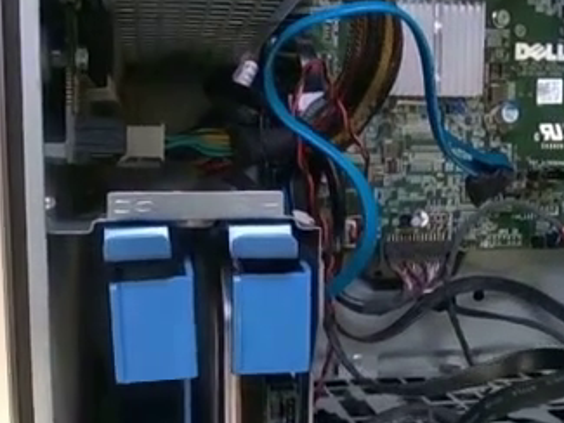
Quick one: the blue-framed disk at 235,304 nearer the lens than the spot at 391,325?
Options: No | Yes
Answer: Yes
